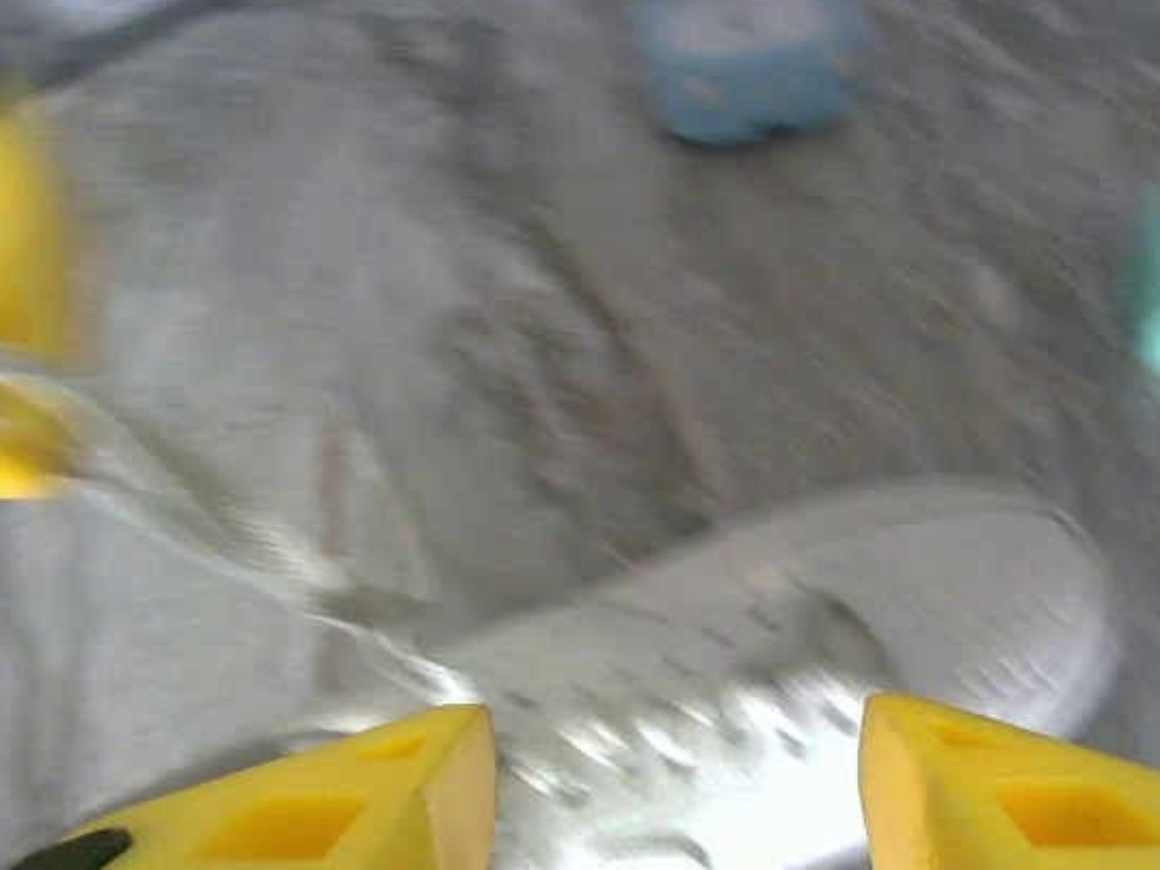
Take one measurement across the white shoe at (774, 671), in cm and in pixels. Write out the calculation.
Actual size ≈ 8.9 cm
Edge pixels: (724, 536), (843, 856)
Apparent size = √((843 − 724)² + (856 − 536)²) = 341 px
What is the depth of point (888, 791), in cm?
8.4
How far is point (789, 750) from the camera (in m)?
0.187
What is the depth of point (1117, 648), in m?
0.259
